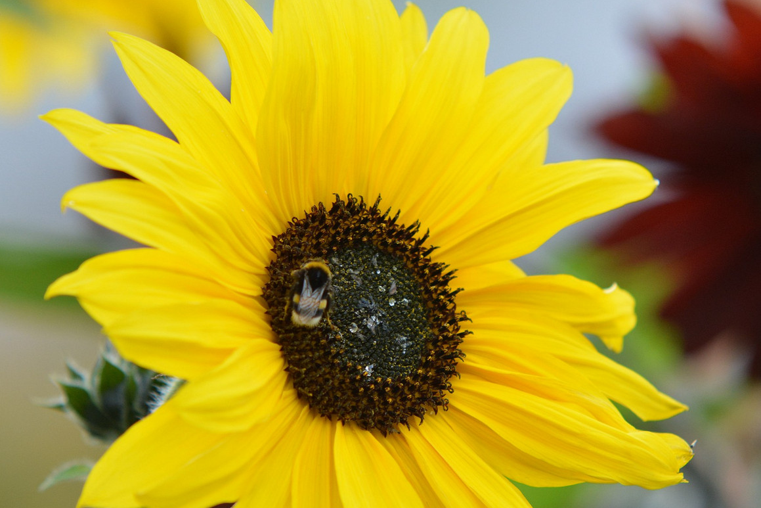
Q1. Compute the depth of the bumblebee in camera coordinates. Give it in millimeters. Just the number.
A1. 267

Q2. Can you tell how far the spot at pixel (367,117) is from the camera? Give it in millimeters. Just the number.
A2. 283

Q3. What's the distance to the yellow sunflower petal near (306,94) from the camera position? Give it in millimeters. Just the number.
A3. 263

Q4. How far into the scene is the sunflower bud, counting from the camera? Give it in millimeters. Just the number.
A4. 268

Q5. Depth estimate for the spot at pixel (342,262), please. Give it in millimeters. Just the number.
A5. 291

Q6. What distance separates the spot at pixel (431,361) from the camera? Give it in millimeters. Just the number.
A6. 296

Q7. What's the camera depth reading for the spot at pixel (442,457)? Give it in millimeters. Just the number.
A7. 274

